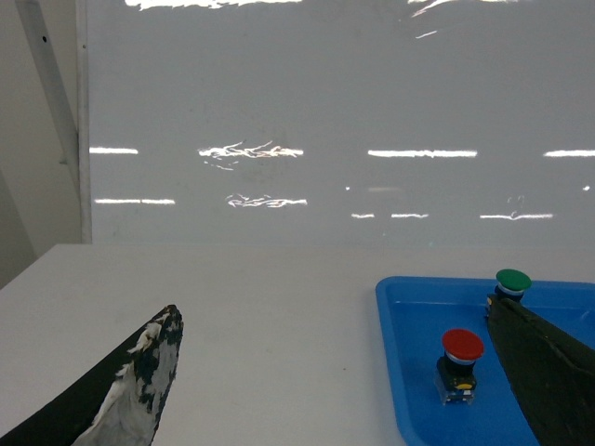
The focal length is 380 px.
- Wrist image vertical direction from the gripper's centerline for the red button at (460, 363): down
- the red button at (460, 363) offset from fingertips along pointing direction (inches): 6.3
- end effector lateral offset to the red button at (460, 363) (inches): 5.6 to the right
